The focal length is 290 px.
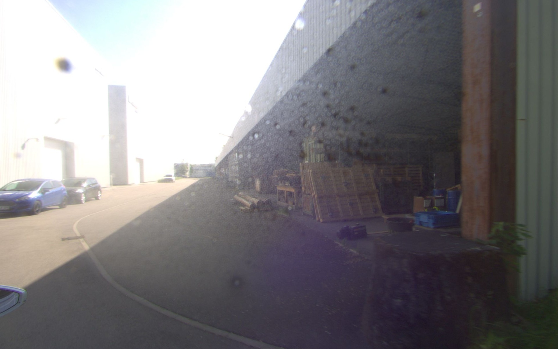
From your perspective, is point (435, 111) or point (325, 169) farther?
point (435, 111)

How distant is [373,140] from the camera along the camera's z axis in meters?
11.2

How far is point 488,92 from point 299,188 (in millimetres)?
8826

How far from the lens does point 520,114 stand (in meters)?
2.73

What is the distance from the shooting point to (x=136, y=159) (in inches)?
1883

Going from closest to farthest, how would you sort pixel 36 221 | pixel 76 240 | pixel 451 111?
pixel 76 240 < pixel 36 221 < pixel 451 111

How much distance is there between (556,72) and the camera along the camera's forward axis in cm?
289

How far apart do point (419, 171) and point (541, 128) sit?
29.9ft

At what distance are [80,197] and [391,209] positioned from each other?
16.7m

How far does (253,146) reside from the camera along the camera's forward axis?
40188mm

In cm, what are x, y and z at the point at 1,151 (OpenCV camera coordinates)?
(-1628, -159, 1669)

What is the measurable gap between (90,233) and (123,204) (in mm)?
8344

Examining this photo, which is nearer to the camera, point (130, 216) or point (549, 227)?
point (549, 227)

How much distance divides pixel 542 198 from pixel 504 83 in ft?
3.88

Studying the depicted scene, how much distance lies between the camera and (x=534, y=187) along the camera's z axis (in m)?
2.84

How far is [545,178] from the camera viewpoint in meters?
2.88

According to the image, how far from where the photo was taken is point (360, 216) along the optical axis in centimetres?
810

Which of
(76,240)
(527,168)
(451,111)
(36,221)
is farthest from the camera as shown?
(451,111)

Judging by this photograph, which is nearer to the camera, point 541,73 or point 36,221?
point 541,73

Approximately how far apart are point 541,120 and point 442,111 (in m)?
15.5

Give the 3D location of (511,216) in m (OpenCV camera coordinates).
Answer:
(2.28, 0.35, 2.81)

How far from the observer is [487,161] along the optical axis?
2.71m

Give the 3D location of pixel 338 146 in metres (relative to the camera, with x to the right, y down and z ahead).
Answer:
(2.36, -1.27, 11.33)
